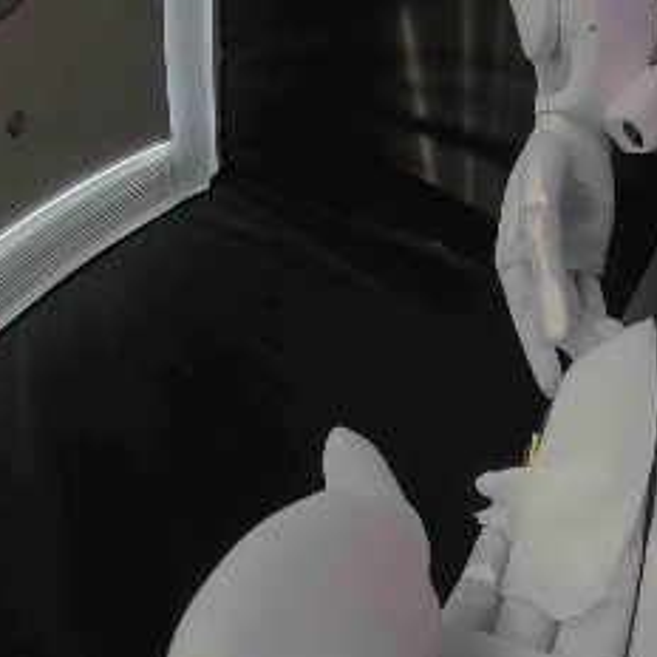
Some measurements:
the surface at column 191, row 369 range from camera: 98 centimeters
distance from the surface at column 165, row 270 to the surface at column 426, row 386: 87 centimeters
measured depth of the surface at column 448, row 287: 119 centimeters
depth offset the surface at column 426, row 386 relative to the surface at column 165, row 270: -26 centimeters
